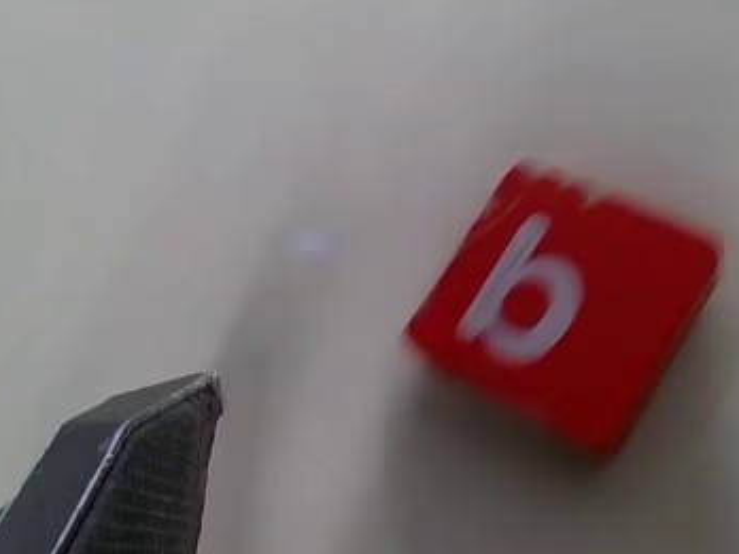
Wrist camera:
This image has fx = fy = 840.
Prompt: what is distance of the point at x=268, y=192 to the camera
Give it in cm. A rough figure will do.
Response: roughly 13 centimetres

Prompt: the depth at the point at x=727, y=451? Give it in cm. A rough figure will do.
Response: roughly 10 centimetres

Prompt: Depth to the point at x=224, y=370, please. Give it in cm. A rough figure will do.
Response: roughly 12 centimetres

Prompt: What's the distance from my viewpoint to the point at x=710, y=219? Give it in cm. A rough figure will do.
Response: roughly 11 centimetres

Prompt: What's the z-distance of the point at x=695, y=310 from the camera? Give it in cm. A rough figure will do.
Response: roughly 10 centimetres

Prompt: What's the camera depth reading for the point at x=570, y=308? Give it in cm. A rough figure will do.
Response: roughly 10 centimetres

